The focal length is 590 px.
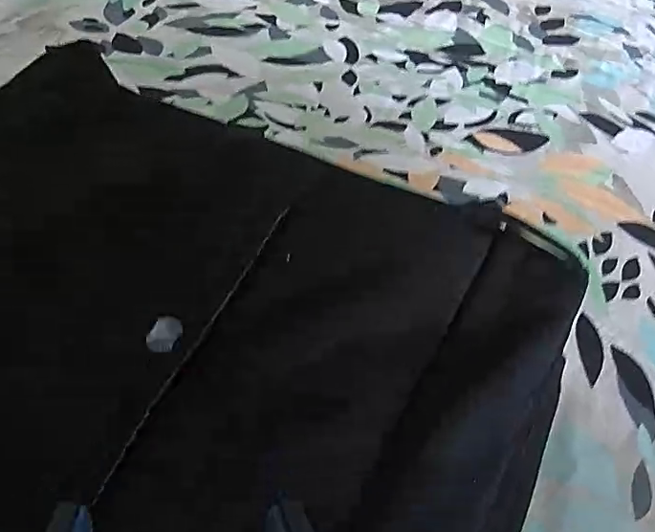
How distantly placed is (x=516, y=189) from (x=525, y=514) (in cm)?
18.4

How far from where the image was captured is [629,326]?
0.26 meters

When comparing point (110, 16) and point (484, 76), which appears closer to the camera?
point (484, 76)

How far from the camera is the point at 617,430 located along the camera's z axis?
0.735ft

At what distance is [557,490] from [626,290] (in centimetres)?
12.3

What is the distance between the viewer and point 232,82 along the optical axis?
0.38 meters

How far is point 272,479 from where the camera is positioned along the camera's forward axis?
18.0cm

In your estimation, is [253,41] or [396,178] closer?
[396,178]

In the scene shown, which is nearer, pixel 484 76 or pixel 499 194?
pixel 499 194

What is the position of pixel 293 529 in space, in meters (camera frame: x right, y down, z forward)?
(-0.005, 0.047, 0.099)

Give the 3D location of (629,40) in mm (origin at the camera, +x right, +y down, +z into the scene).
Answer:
(289, -213, 467)

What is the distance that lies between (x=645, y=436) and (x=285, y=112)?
0.27m

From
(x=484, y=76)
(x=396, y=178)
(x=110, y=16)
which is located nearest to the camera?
(x=396, y=178)

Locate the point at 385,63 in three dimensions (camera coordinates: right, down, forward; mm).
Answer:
(47, -143, 402)

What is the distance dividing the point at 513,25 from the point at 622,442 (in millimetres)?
360

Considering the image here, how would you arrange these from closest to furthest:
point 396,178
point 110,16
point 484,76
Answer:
point 396,178 < point 484,76 < point 110,16

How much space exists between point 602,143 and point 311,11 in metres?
0.25

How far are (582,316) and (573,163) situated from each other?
0.12 m

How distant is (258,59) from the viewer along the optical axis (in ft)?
1.31

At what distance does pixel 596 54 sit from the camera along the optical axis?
0.44 meters

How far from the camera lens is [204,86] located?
1.218 feet

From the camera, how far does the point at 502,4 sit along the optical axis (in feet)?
1.57

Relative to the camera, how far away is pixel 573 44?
443 millimetres
